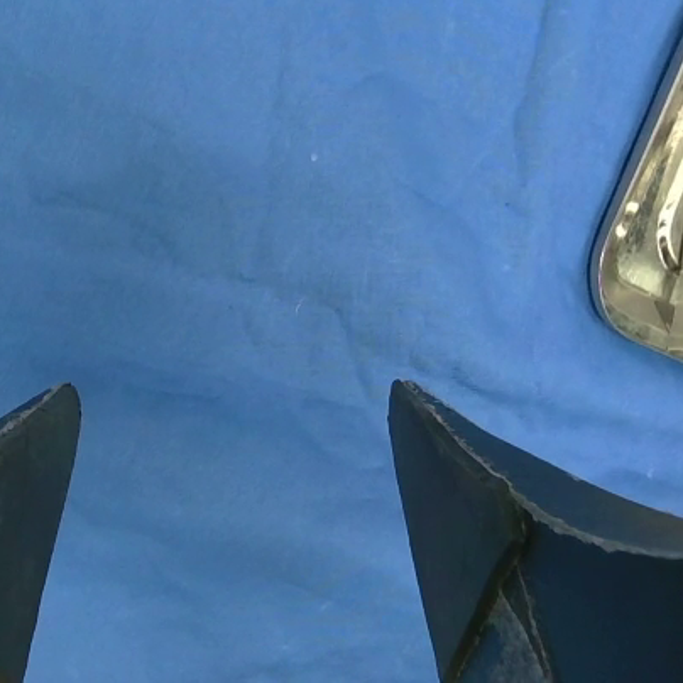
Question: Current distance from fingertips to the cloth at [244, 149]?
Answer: About 0.105 m

